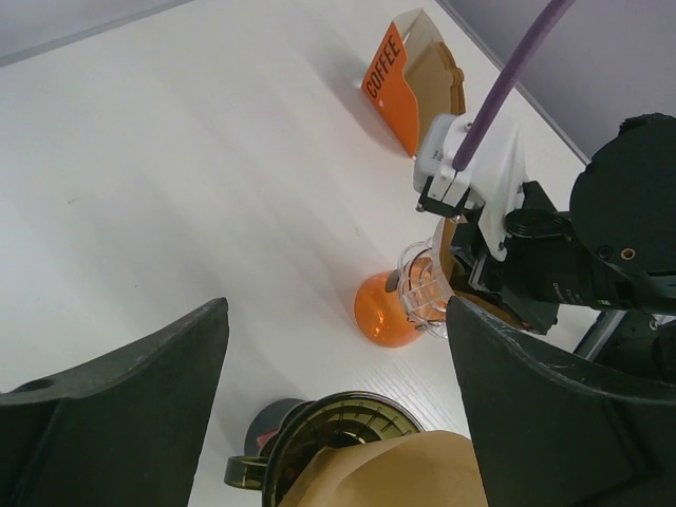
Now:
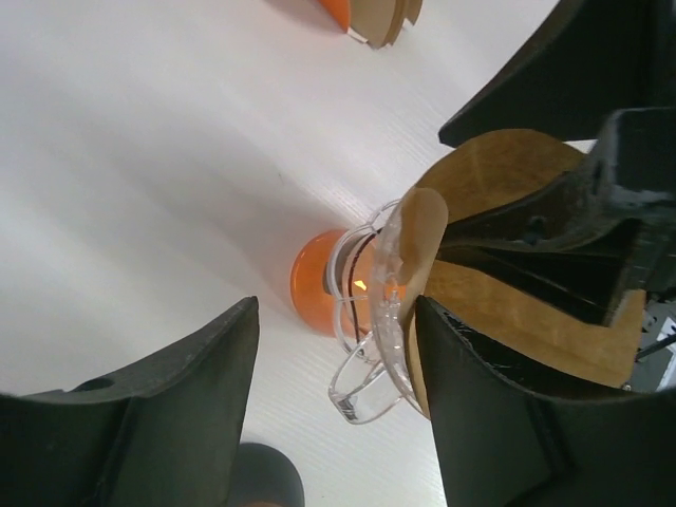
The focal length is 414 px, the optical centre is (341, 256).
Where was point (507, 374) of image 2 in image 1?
on the gripper
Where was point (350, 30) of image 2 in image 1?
[413, 156]
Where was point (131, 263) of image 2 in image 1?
[255, 259]
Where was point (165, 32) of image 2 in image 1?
[306, 136]
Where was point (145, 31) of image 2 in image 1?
[295, 134]
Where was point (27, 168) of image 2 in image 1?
[212, 191]
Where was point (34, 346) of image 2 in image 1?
[185, 295]
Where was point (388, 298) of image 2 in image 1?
moved
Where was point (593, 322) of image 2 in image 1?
moved
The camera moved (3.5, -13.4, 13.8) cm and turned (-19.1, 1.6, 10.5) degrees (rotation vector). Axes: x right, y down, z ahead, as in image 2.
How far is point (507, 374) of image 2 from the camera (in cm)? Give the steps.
In image 1: it moves with the camera, so can't triangulate
Depth ≈ 7.9 cm
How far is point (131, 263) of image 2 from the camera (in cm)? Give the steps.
In image 1: (255, 259)
Lens distortion: small
With the camera's turn undone = (255, 259) rotated by (19.1, -1.6, -10.5) degrees = (227, 135)
Shift in y = 135 − 263 = -128 px
Pixels from centre = 135 − 256 = -121 px
Depth = (focal length × move down − pixels from centre × move ahead) ÷ shift = (414 × (-13.4) − (-121) × 13.8) ÷ (-128) = (-5547.6 − (-1669.8)) ÷ (-128) = -3877.8 ÷ (-128) = 30.3 cm
